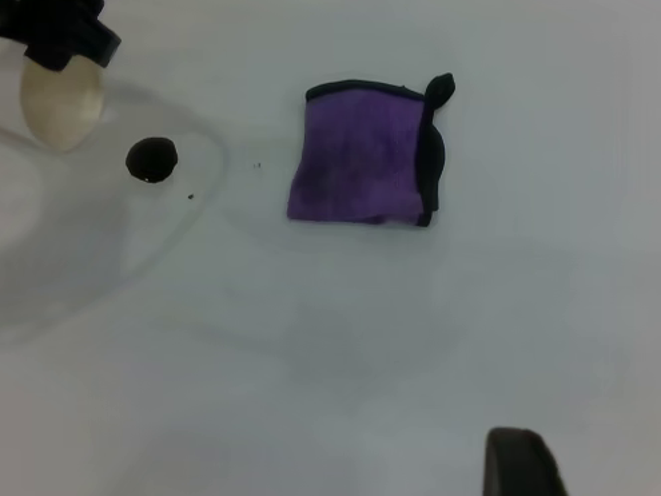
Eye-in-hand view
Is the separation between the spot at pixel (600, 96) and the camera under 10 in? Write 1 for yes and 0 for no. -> 0
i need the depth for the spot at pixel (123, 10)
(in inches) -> Close to 27.5 in.
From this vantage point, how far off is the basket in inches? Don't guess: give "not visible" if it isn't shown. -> not visible
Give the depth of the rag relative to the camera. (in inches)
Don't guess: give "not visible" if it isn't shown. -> Roughly 22.8 in from the viewpoint.
